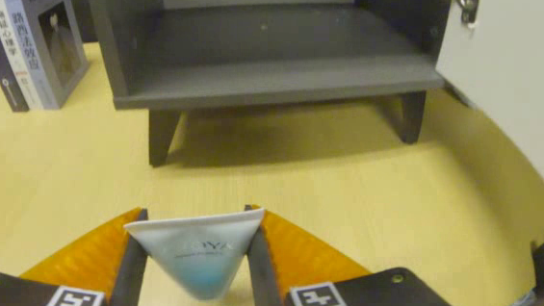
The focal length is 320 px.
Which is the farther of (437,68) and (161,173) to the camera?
(161,173)

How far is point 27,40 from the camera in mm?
360

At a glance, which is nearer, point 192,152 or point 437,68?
point 437,68

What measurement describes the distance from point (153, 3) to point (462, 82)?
1.387 feet

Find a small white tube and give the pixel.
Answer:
(196, 253)

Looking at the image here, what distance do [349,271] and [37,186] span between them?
425 millimetres

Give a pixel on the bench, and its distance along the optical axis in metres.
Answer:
[8, 186], 0.338 metres

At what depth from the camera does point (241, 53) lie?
0.342m

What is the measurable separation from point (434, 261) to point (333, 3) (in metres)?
0.491

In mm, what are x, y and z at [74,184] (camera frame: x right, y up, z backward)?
(-255, -60, -361)

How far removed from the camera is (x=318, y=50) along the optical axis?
352 millimetres

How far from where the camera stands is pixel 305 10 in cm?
46.8

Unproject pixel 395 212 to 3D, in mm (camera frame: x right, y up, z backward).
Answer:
(150, -86, -356)

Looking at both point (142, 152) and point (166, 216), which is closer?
point (166, 216)

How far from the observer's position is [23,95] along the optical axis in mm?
448

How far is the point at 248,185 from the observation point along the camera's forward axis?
0.385 meters

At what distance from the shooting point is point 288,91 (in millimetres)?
289

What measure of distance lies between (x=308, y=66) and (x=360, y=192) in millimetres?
184

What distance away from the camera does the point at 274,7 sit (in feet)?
1.565
